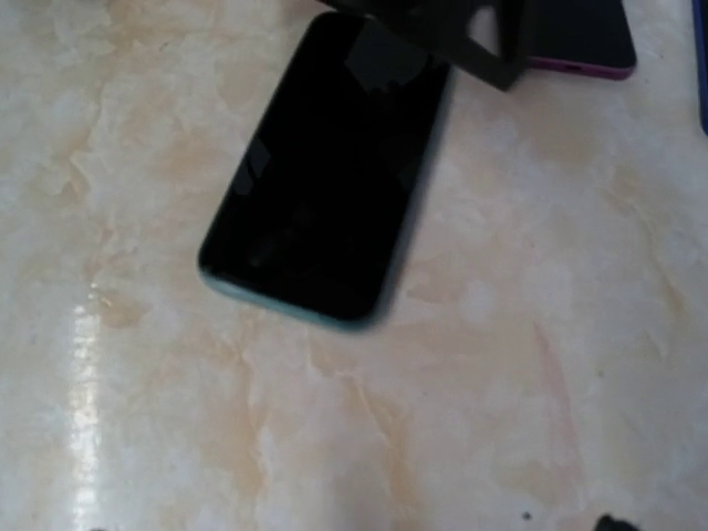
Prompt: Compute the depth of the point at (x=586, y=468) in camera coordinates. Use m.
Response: 0.185 metres

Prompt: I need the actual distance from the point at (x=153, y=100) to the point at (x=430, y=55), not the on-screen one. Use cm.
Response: 13.1 centimetres

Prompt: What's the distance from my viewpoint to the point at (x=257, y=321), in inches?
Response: 8.0 inches

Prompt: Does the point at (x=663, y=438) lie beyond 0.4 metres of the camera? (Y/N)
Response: N

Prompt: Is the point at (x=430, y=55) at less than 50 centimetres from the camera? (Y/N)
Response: Y

